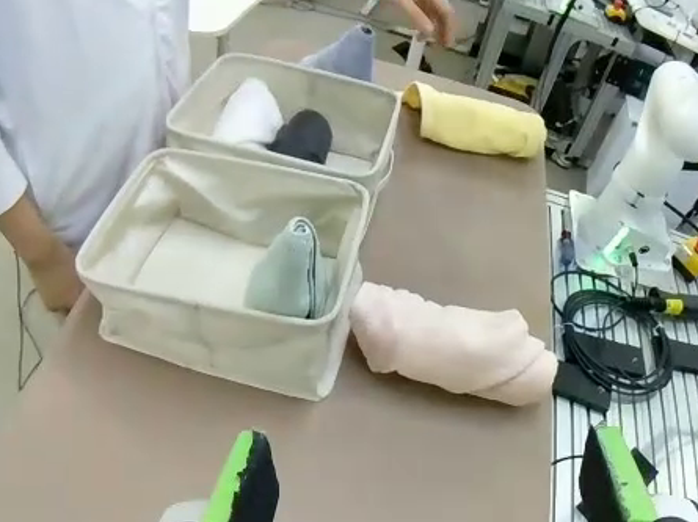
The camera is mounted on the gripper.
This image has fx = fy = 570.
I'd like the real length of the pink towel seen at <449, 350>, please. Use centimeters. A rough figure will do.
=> 24 cm
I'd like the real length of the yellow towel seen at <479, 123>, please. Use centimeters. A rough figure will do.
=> 26 cm
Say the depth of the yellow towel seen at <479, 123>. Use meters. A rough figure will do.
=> 0.95 m
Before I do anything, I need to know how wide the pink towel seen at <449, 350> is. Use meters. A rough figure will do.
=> 0.09 m
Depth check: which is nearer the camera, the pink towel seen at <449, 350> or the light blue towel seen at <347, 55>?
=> the pink towel
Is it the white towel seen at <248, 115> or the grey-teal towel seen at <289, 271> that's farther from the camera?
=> the white towel
